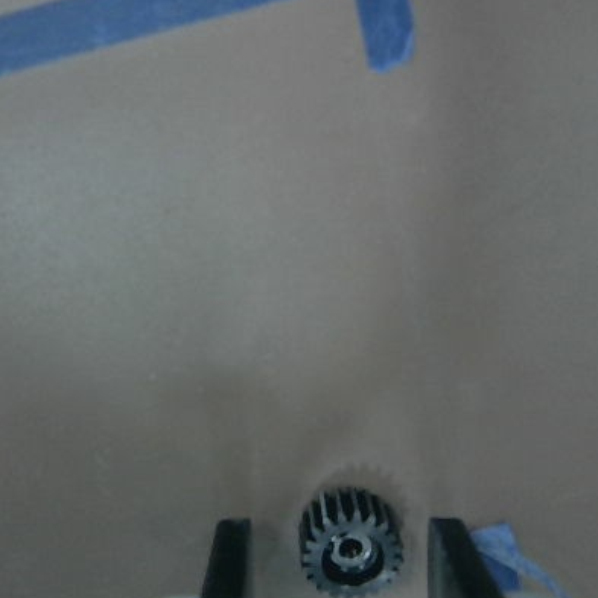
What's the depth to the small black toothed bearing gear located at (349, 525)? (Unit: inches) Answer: ~5.9 in
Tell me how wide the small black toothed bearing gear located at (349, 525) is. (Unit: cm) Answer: ~2.2 cm
